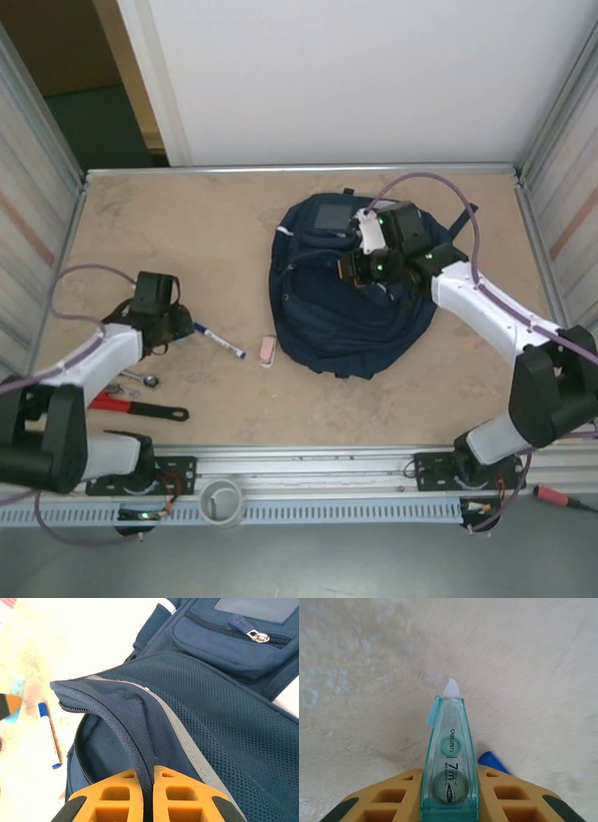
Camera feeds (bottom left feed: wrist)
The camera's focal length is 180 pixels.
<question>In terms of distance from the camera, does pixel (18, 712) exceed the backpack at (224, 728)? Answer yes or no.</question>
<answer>Yes</answer>
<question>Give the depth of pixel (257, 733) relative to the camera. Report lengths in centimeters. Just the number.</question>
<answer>13.7</answer>
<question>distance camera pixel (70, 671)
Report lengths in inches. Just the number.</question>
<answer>14.6</answer>
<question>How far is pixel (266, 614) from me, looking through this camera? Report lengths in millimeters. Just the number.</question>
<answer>178</answer>
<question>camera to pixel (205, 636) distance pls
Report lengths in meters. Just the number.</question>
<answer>0.195</answer>
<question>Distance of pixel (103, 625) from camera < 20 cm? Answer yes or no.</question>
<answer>No</answer>
